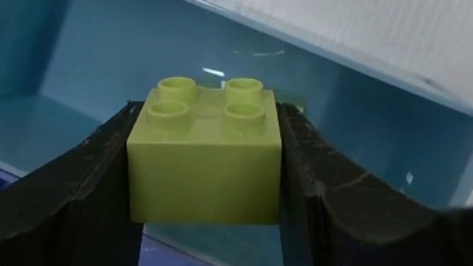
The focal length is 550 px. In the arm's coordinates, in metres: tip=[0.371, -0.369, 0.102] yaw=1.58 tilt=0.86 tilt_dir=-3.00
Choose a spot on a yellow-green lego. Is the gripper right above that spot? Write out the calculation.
Yellow-green lego: pixel (203, 145)
Going straight down, the gripper lands at: (209, 115)
Gap right in the image: about 0.007 m
Gap up in the image: about 0.000 m
Image right, in the arm's axes = (cos(yaw), sin(yaw)) = (cos(1.58), sin(1.58)) = (-0.009, 1.000)
Image up, in the arm's axes = (-sin(yaw), cos(yaw)) = (-1.000, -0.009)
Move = gap right * image right + gap up * image up = 0.007 * (-0.009, 1.000) + 0.000 * (-1.000, -0.009) = (0.000, 0.007) m
Target = tip + move = (0.371, -0.369) + (0.000, 0.007) = (0.371, -0.362) m
Length of the move = sqrt(0.000^2 + 0.007^2) = 0.007 m
Lined up (within 0.02 m)? 0.007 < 0.02, so yes
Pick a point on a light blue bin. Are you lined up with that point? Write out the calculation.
Light blue bin: pixel (52, 34)
Going straight down, the gripper lands at: (209, 115)
Gap right in the image: about -0.083 m
Gap up in the image: about 0.023 m
Image right, in the arm's axes = (cos(yaw), sin(yaw)) = (cos(1.58), sin(1.58)) = (-0.009, 1.000)
Image up, in the arm's axes = (-sin(yaw), cos(yaw)) = (-1.000, -0.009)
Move = gap right * image right + gap up * image up = -0.083 * (-0.009, 1.000) + 0.023 * (-1.000, -0.009) = (-0.022, -0.083) m
Target = tip + move = (0.371, -0.369) + (-0.022, -0.083) = (0.349, -0.452) m
Length of the move = sqrt((-0.022)^2 + (-0.083)^2) = 0.086 m
Lined up (within 0.02 m)? 0.086 >= 0.02, so no
